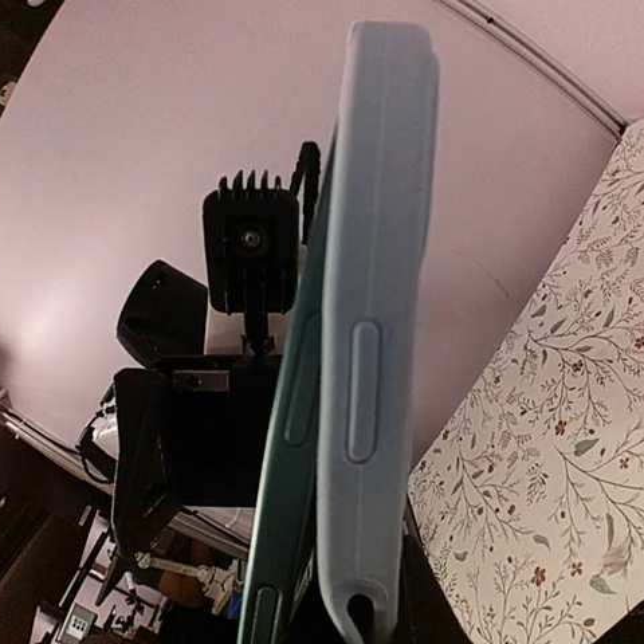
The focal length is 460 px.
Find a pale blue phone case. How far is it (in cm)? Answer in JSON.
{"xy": [372, 336], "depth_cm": 5.5}
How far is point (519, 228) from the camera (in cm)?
71.5
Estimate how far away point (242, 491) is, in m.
0.190
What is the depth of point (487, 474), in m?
0.537
